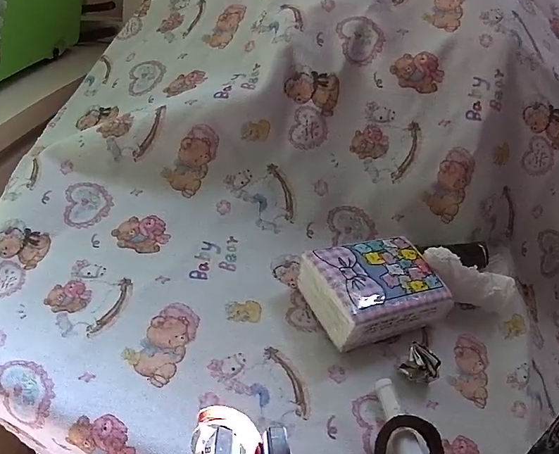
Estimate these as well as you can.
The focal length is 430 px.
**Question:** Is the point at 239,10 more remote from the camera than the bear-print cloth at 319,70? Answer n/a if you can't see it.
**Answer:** Yes

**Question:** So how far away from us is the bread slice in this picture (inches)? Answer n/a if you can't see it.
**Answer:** n/a

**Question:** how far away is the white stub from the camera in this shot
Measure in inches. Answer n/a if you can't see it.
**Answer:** 7.4

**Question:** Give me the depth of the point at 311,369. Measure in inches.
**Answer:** 7.9

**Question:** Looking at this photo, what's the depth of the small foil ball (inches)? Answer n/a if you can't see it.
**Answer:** 7.6

